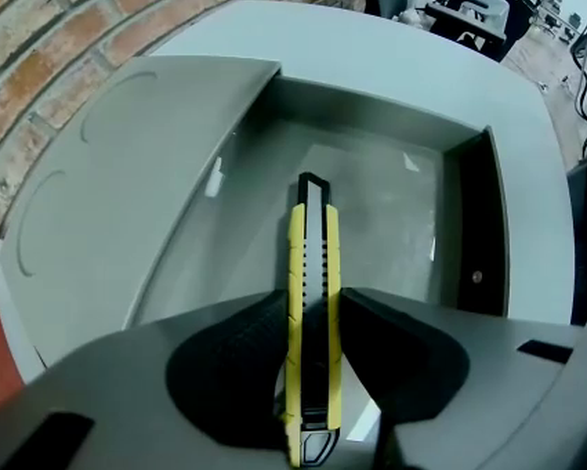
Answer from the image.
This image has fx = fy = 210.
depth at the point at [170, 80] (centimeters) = 11.7
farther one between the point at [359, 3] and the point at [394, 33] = point at [359, 3]
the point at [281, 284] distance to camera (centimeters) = 12.1
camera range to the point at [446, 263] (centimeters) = 11.5
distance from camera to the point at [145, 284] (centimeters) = 8.3
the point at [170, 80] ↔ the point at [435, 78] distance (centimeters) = 26.2
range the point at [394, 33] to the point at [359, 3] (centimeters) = 102.4
